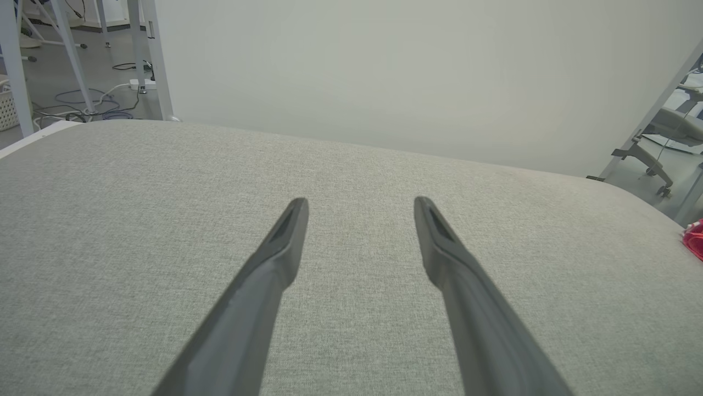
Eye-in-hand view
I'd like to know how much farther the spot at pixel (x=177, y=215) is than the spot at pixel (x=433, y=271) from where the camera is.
Roughly 164 millimeters farther from the camera.

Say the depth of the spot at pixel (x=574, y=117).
The camera is 643 millimeters from the spot at pixel (x=574, y=117).

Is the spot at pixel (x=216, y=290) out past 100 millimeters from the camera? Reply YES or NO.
YES

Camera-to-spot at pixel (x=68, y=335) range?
I'd estimate 156 millimeters.

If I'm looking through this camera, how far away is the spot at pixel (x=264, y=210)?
Somewhere near 271 millimeters.

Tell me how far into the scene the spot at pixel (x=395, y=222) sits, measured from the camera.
Around 289 millimeters.

